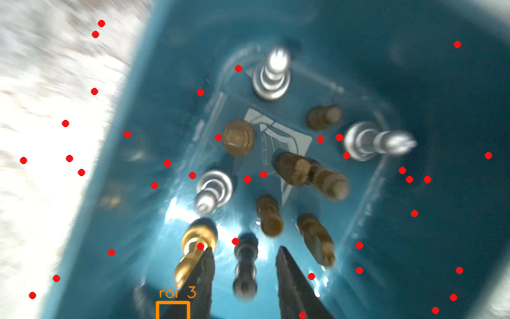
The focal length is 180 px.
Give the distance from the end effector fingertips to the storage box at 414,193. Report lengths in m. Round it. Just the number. 0.11
